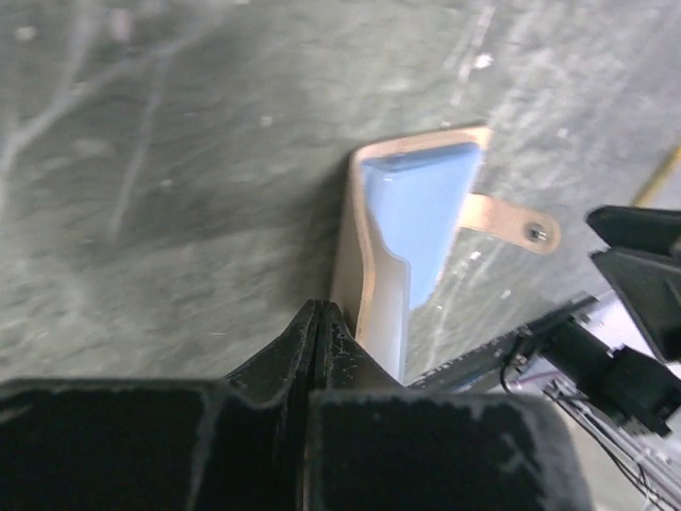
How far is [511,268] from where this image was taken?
34.7 cm

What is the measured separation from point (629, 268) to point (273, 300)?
0.181 metres

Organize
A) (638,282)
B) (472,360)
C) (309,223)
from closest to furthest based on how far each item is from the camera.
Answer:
(309,223), (638,282), (472,360)

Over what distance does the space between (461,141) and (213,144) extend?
0.398ft

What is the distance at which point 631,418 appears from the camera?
0.446 m

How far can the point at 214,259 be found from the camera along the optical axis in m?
0.160

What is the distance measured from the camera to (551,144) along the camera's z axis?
0.859 ft

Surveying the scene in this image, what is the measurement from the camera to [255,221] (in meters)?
0.161

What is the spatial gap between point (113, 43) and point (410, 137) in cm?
11.8

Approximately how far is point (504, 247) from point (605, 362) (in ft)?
0.938

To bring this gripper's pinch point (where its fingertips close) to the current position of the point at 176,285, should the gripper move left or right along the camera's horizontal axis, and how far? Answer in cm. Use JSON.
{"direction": "left", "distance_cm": 6.3}

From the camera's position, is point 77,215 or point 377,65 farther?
point 377,65

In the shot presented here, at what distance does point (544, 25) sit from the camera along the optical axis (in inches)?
7.51

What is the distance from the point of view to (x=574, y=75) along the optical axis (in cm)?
23.0

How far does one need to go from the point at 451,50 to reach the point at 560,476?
0.173 meters

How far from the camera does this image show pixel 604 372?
47.8 cm

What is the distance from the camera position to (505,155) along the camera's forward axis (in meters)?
0.238

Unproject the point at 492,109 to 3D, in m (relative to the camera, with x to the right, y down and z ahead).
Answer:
(0.076, -0.074, 0.205)

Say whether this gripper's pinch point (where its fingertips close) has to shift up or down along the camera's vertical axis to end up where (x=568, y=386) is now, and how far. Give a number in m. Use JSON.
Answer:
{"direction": "down", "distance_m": 0.218}

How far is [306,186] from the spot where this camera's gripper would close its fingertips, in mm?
52

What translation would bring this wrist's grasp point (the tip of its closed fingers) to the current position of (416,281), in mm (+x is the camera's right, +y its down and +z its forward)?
(40, -6, 74)

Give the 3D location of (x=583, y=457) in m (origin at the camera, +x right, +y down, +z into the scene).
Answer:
(0.577, 0.470, 0.974)

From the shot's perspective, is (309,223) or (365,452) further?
(309,223)

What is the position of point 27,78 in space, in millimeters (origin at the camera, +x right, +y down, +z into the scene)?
(-73, -42, 96)

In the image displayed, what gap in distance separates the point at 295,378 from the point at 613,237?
23.3 centimetres

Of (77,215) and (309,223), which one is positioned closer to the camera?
(77,215)

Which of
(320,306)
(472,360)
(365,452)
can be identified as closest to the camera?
(365,452)
